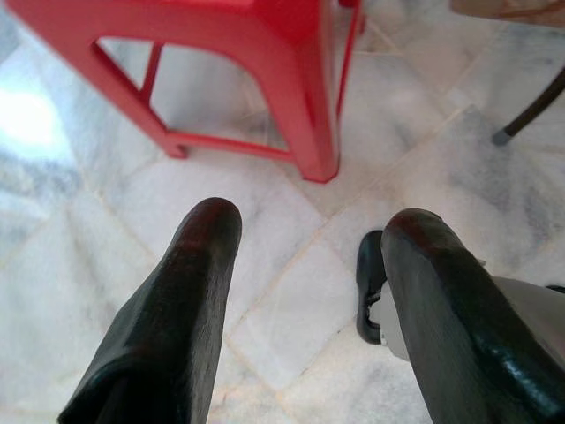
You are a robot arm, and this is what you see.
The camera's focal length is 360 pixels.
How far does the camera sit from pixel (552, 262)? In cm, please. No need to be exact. approximately 61 centimetres
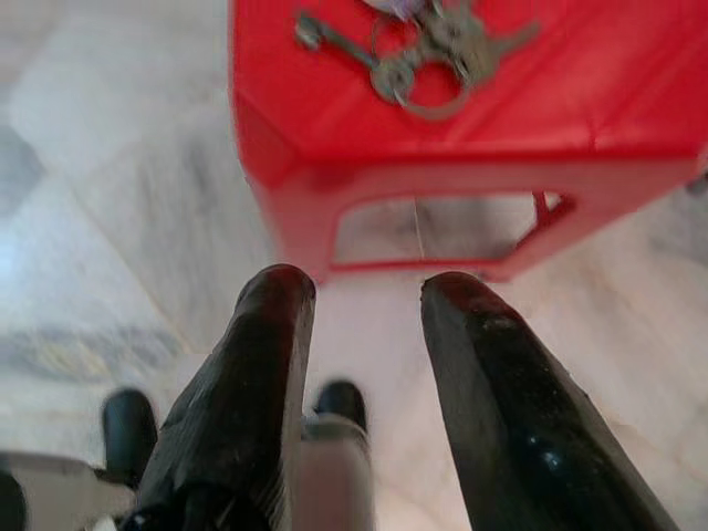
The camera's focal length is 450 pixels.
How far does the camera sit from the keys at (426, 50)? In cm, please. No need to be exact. approximately 22 centimetres
